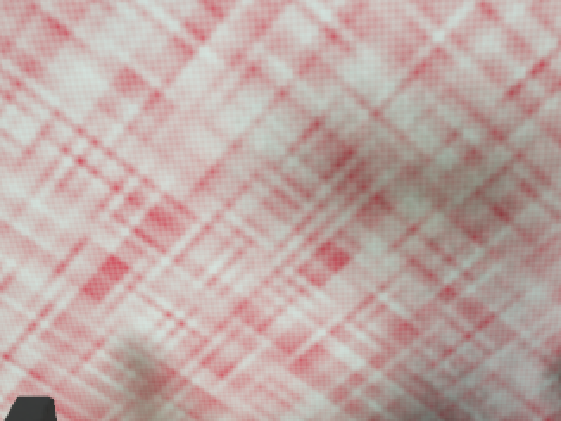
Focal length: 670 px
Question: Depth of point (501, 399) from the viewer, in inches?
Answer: about 6.2 inches

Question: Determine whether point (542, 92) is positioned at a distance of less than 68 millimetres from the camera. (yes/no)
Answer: no

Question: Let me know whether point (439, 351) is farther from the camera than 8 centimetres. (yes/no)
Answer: yes

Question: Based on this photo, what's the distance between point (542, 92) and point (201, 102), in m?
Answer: about 0.065 metres

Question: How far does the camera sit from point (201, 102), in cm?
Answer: about 13.0 centimetres

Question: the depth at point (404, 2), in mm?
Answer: about 120 millimetres

